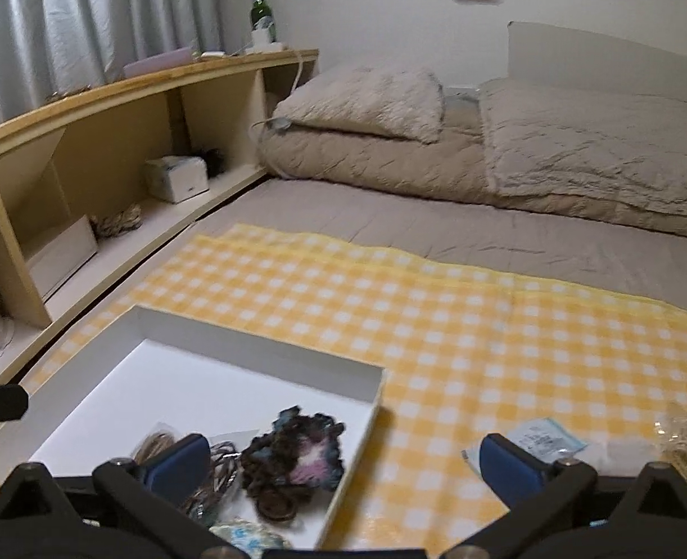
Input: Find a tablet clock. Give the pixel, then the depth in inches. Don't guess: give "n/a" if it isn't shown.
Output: n/a
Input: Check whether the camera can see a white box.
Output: yep
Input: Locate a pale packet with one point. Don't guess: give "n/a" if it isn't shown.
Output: (x=545, y=438)
